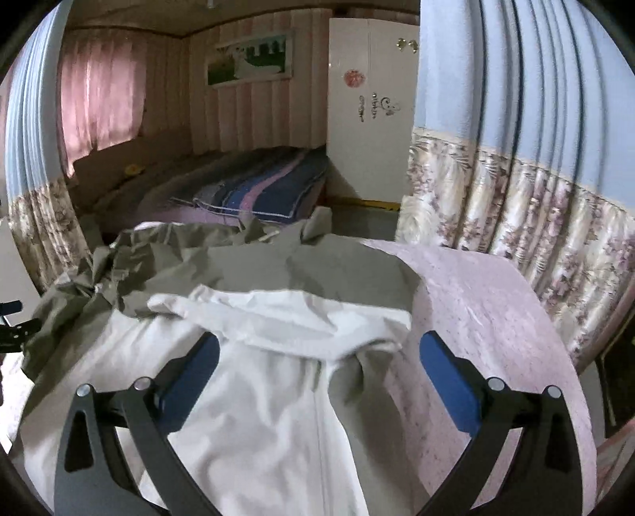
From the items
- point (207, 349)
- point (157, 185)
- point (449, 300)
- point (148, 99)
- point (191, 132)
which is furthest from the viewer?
point (191, 132)

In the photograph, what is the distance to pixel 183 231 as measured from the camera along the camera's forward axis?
37.6 centimetres

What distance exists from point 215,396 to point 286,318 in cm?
11.4

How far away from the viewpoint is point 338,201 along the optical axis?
2.624 m

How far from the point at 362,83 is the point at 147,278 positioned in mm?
2471

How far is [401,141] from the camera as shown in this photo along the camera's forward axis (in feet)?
7.090

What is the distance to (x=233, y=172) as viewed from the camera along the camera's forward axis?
5.928 ft

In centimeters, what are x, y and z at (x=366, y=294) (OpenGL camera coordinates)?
(5.9, -4.1, -30.0)

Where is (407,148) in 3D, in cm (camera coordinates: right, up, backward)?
(91.0, 114.6, -219.1)

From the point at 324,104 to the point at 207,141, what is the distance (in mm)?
1764

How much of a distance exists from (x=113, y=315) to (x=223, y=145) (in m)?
3.421

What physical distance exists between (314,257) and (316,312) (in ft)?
0.307

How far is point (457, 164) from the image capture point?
0.385m

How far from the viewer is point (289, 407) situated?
8.07 inches

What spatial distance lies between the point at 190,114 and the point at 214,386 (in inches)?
152.79

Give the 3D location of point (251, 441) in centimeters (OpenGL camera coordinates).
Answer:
(-6.0, -16.1, -16.9)

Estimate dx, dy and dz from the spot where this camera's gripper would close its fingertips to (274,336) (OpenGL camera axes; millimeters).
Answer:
(-46, -41, -111)

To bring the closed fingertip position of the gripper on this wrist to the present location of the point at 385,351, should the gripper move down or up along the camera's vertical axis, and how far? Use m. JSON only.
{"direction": "down", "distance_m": 0.052}

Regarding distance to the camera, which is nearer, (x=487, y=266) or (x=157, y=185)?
(x=487, y=266)

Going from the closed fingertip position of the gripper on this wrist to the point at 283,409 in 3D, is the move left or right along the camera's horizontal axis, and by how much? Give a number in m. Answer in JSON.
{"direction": "left", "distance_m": 0.035}

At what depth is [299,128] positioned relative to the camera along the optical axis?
279.6 centimetres

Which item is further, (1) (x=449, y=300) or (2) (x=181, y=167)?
(2) (x=181, y=167)

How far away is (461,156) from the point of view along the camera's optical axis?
373 millimetres

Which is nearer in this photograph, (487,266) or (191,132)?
(487,266)

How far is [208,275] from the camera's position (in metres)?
0.343

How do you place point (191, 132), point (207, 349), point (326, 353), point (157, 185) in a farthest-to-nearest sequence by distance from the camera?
point (191, 132) → point (157, 185) → point (326, 353) → point (207, 349)

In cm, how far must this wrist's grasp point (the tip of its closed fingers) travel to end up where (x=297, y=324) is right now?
12.7
